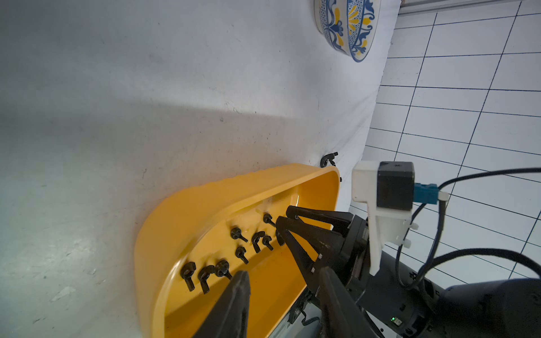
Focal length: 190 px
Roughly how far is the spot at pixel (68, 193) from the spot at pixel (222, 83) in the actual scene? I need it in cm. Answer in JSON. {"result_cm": 12}
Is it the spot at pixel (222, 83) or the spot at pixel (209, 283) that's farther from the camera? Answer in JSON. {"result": "spot at pixel (209, 283)"}
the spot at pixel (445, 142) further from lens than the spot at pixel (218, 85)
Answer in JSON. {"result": true}
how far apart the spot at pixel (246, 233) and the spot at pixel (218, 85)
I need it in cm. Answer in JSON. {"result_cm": 15}
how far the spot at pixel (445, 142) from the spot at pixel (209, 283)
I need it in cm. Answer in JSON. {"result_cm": 67}
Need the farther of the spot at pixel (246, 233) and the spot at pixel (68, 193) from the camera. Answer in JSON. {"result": "spot at pixel (246, 233)"}
